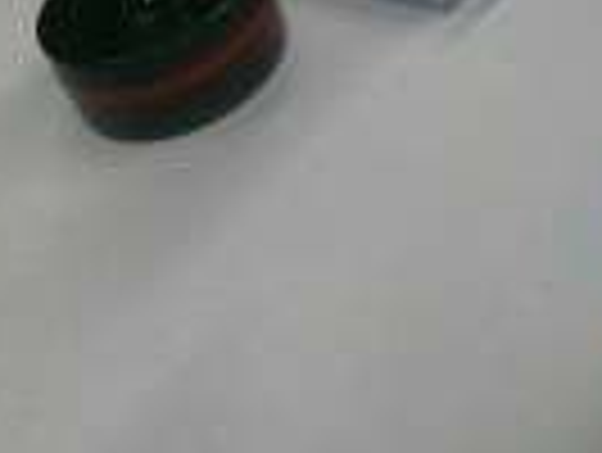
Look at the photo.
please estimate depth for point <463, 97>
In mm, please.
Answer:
The depth is 197 mm.
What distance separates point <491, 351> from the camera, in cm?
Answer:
The camera is 15.5 cm from point <491, 351>.
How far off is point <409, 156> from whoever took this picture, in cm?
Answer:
It's roughly 19.0 cm from the lens.
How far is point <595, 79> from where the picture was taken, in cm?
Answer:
It's 19.0 cm away.
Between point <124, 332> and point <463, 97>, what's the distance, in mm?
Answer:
About 80 mm.
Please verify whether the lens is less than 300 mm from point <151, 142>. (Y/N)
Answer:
Y
